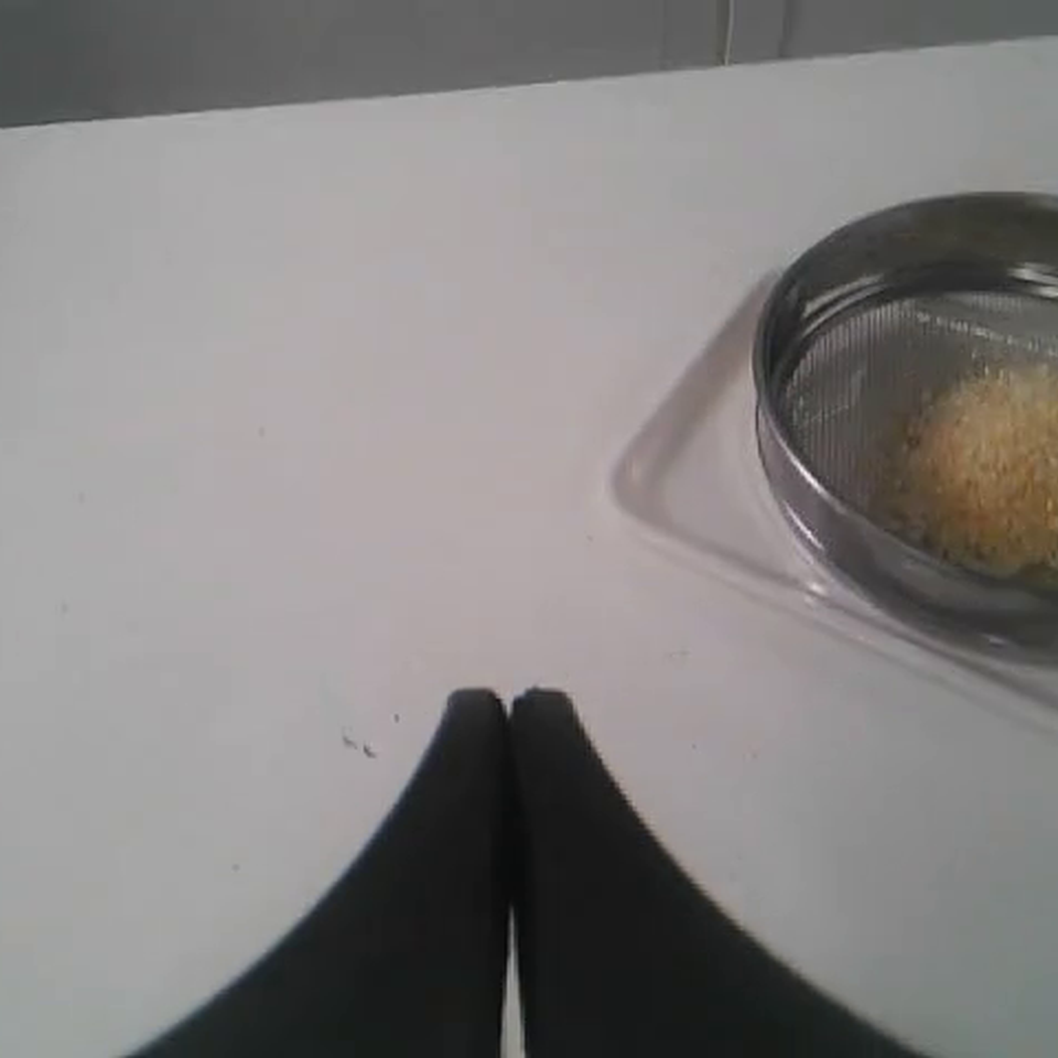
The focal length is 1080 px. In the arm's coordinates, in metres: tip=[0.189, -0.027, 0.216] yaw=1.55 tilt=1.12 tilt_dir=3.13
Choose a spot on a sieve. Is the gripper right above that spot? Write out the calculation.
Sieve: at (827, 331)
Going straight down, the gripper lands: below the picture
Error right in the picture ~ 0.143 m
Error up in the picture ~ 0.320 m
Picture right, in the arm's axes = (cos(yaw), sin(yaw)) = (cos(1.55), sin(1.55)) = (0.021, 1.000)
Picture up, in the arm's axes = (-sin(yaw), cos(yaw)) = (-1.000, 0.021)
Move = error right * picture right + error up * picture up = 0.143 * (0.021, 1.000) + 0.320 * (-1.000, 0.021) = (-0.317, 0.150) m
Goal = tip + move = (0.189, -0.027) + (-0.317, 0.150) = (-0.128, 0.123) m
Length of the move = sqrt((-0.317)**2 + 0.150**2) = 0.351 m
Lined up (within 0.02 m)? 0.351 >= 0.02, so no
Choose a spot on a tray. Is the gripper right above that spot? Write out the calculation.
Tray: at (684, 472)
Going straight down, the gripper lands: below the picture
Error right in the picture ~ 0.075 m
Error up in the picture ~ 0.253 m
Picture right, in the arm's axes = (cos(yaw), sin(yaw)) = (cos(1.55), sin(1.55)) = (0.021, 1.000)
Picture up, in the arm's axes = (-sin(yaw), cos(yaw)) = (-1.000, 0.021)
Move = error right * picture right + error up * picture up = 0.075 * (0.021, 1.000) + 0.253 * (-1.000, 0.021) = (-0.251, 0.080) m
Goal = tip + move = (0.189, -0.027) + (-0.251, 0.080) = (-0.062, 0.053) m
Length of the move = sqrt((-0.251)**2 + 0.080**2) = 0.263 m
Lined up (within 0.02 m)? 0.263 >= 0.02, so no
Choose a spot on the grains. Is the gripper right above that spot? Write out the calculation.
Grains: at (1030, 463)
Going straight down, the gripper lands: below the picture
Error right in the picture ~ 0.195 m
Error up in the picture ~ 0.225 m
Picture right, in the arm's axes = (cos(yaw), sin(yaw)) = (cos(1.55), sin(1.55)) = (0.021, 1.000)
Picture up, in the arm's axes = (-sin(yaw), cos(yaw)) = (-1.000, 0.021)
Move = error right * picture right + error up * picture up = 0.195 * (0.021, 1.000) + 0.225 * (-1.000, 0.021) = (-0.221, 0.200) m
Goal = tip + move = (0.189, -0.027) + (-0.221, 0.200) = (-0.032, 0.173) m
Length of the move = sqrt((-0.221)**2 + 0.200**2) = 0.298 m
Lined up (within 0.02 m)? 0.298 >= 0.02, so no
